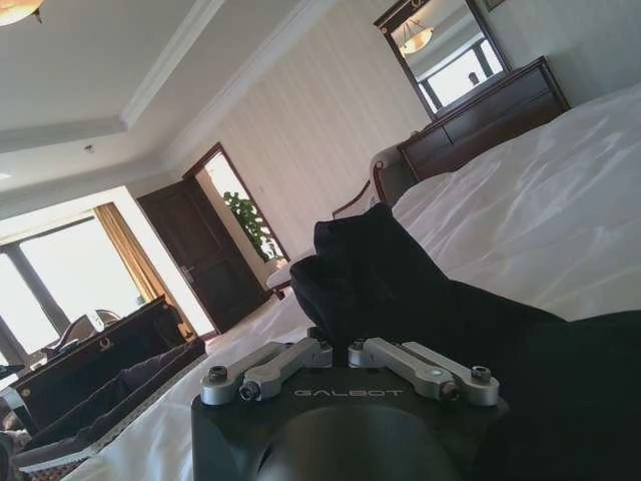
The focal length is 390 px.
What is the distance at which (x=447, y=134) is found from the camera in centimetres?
298.2

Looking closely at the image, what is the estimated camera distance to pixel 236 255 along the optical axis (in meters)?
5.355

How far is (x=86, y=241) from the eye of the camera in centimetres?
497.6

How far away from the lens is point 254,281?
5419 millimetres

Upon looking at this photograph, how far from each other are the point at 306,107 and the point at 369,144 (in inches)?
30.27

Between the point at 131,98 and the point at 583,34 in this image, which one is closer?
the point at 583,34

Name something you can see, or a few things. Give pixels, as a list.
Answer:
- T-shirt (381, 276)

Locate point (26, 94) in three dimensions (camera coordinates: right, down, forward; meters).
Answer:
(-2.120, -1.095, 2.838)

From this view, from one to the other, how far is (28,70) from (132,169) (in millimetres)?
2334

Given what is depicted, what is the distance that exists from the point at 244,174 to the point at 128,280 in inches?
82.36

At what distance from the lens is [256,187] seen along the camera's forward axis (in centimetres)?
475.2

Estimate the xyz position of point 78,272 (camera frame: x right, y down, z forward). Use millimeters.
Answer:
(-2912, 339, 4767)

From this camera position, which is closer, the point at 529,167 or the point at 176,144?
the point at 529,167

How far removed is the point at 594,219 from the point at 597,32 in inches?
122.98

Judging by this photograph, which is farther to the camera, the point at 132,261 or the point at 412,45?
the point at 132,261

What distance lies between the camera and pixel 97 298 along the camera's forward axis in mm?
4788

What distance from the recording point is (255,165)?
4633 millimetres

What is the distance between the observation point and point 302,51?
3.805 meters
